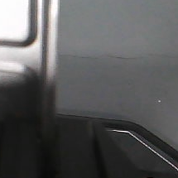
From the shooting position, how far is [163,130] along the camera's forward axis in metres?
1.07

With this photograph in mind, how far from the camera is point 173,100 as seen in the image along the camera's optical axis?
1.02 m

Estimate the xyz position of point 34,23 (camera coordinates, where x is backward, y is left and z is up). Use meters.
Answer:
(-0.123, 0.017, 0.020)

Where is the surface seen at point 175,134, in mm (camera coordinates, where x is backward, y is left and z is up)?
(-1069, -211, -110)

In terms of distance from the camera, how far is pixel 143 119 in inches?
42.68

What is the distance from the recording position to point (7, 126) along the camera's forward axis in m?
0.11

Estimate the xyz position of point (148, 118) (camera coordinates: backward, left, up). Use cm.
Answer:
(-107.8, -15.0, -7.1)

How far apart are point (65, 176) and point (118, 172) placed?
0.038ft

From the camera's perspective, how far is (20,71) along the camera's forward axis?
0.414 feet

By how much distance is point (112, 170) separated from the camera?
0.301 feet

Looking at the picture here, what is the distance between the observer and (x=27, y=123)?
0.11m

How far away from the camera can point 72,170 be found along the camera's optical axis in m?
0.10

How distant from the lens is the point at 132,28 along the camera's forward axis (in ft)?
3.07
